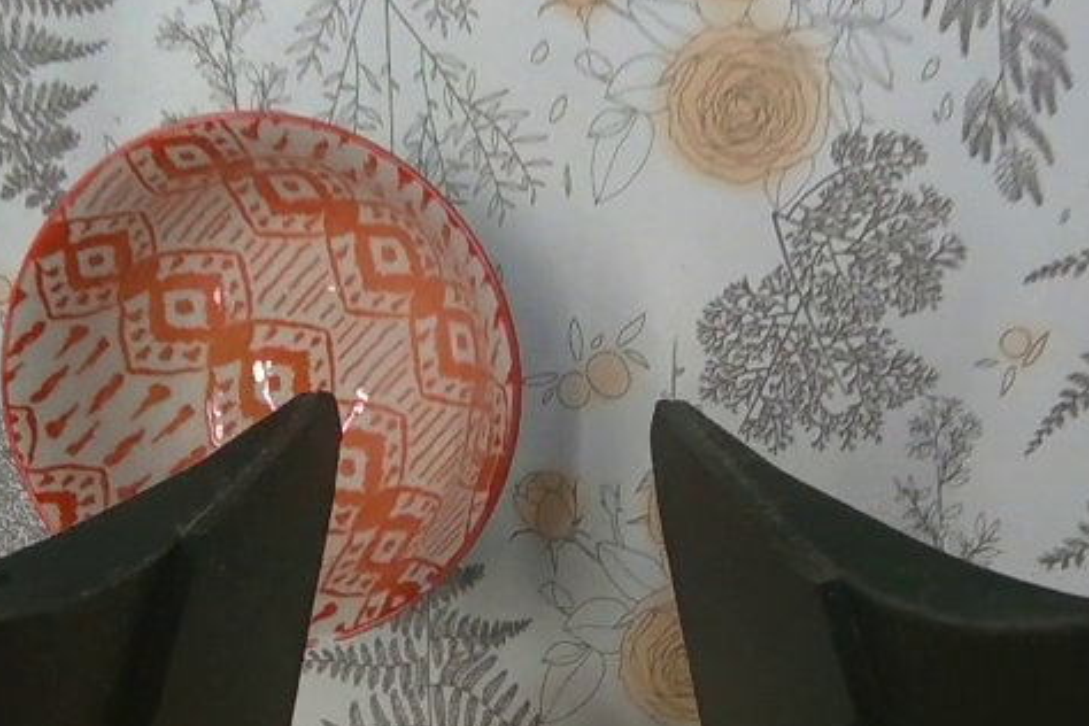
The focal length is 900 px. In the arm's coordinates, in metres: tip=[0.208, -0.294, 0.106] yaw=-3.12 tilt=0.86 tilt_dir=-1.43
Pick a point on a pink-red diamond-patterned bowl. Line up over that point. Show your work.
Pink-red diamond-patterned bowl: at (263, 336)
Going straight down, the gripper lands at: (520, 391)
Error right in the picture: about -0.075 m
Error up in the picture: about 0.009 m
Picture right, in the arm's axes = (cos(yaw), sin(yaw)) = (cos(-3.12), sin(-3.12)) = (-1.000, -0.022)
Picture up, in the arm's axes = (-sin(yaw), cos(yaw)) = (0.022, -1.000)
Move = error right * picture right + error up * picture up = -0.075 * (-1.000, -0.022) + 0.009 * (0.022, -1.000) = (0.075, -0.007) m
New position = tip + move = (0.208, -0.294) + (0.075, -0.007) = (0.283, -0.301) m
Length of the move = sqrt(0.075^2 + (-0.007)^2) = 0.075 m
Lined up before moving (within 0.02 m)? 0.075 >= 0.02, so no
